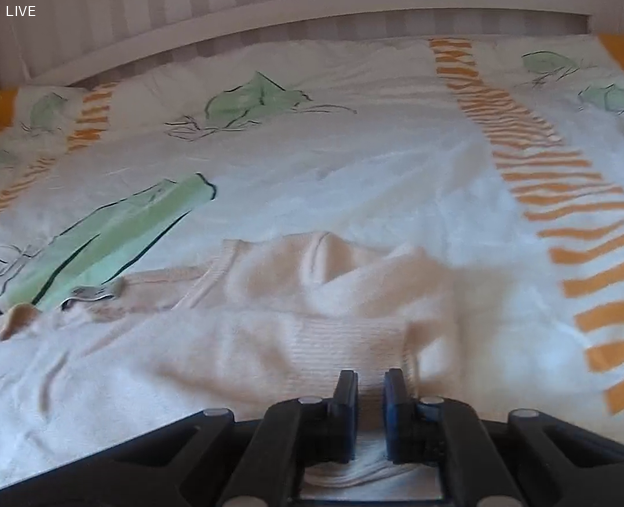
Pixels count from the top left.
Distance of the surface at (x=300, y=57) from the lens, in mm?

883 millimetres.

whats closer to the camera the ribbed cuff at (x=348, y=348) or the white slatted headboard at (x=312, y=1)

The ribbed cuff.

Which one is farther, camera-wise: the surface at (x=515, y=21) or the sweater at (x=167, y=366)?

The surface at (x=515, y=21).

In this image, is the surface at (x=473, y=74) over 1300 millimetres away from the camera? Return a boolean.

False

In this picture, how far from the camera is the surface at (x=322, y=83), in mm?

852 millimetres.

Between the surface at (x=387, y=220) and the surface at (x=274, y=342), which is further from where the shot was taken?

The surface at (x=387, y=220).

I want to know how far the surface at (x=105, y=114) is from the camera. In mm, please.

899 millimetres.

